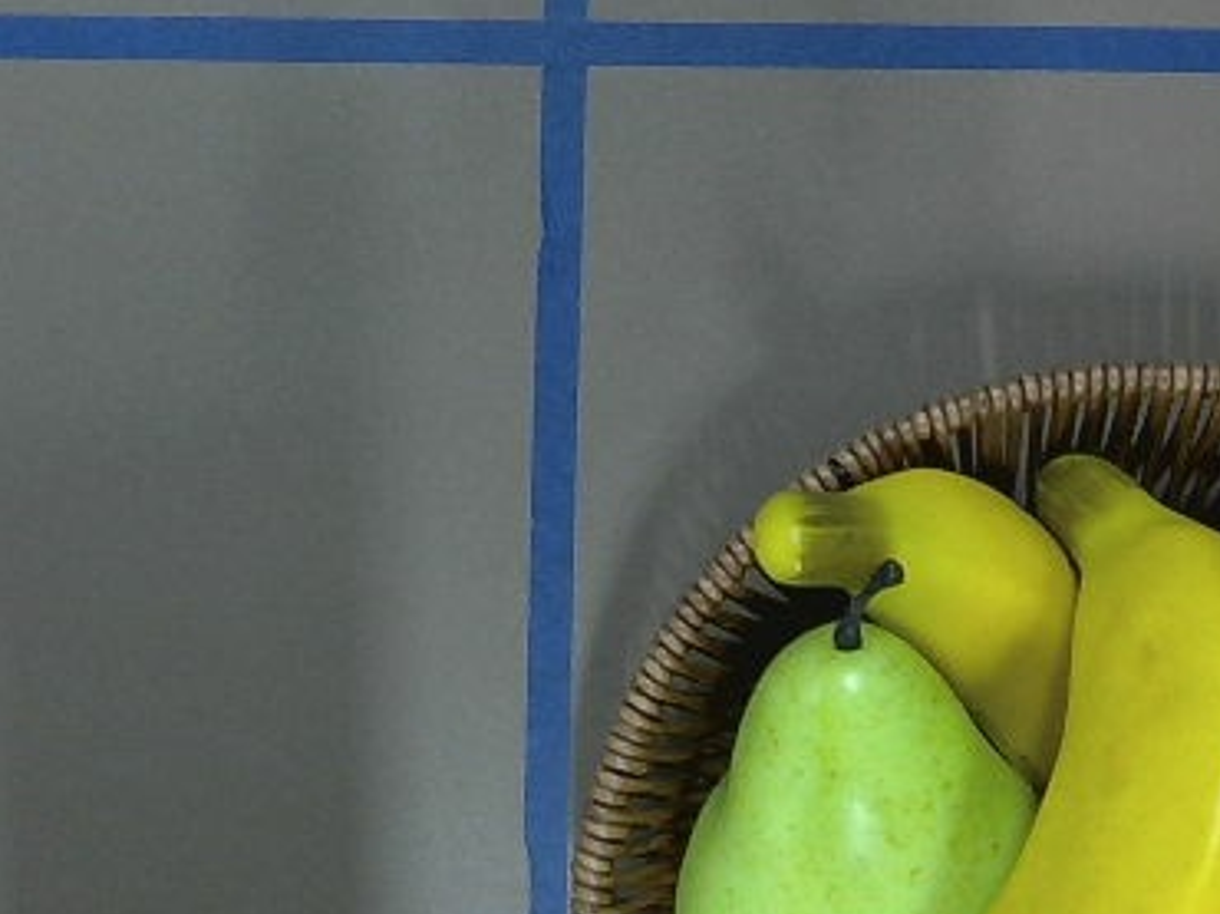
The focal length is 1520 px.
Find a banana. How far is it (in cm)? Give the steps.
Pixel: (987, 592)
Edges: (907, 638), (1015, 500)
Size in the image = √((1015 - 907)² + (638 - 500)²) = 175 px
Physical size ≈ 3.5 cm
Depth = focal length × physical size / size in the image = 1520 × 3.5 / 175 = 30.4 cm
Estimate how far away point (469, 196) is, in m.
0.35
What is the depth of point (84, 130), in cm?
35.1
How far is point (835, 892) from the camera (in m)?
0.27
